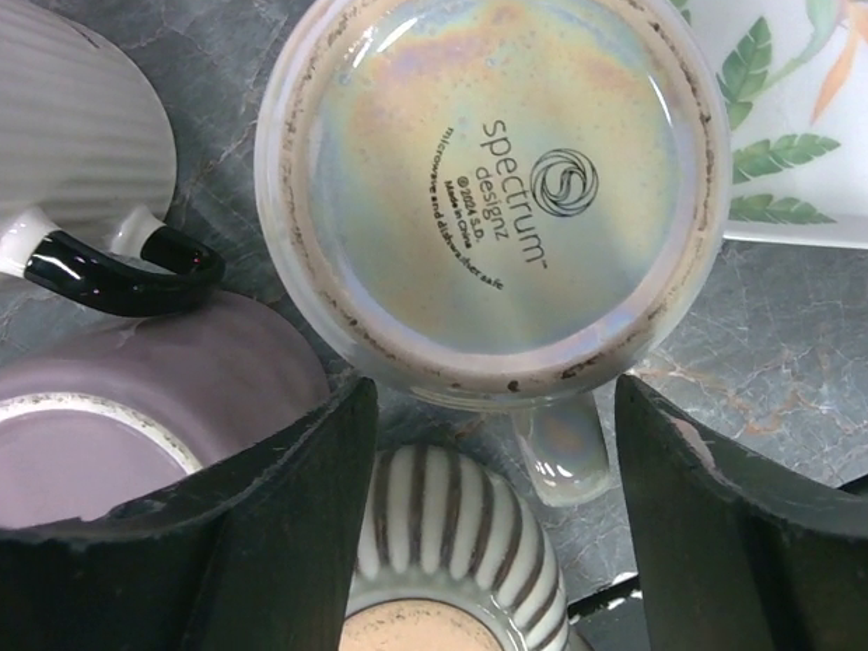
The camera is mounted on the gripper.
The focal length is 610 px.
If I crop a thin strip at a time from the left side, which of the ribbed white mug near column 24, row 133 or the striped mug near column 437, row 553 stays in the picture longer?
the striped mug
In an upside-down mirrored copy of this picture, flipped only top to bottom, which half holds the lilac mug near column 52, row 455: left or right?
left
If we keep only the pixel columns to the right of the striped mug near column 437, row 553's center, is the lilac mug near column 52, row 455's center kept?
no
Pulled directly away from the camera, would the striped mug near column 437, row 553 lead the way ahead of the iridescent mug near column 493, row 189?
yes
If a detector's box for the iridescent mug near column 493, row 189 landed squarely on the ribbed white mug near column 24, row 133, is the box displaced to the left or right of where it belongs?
left
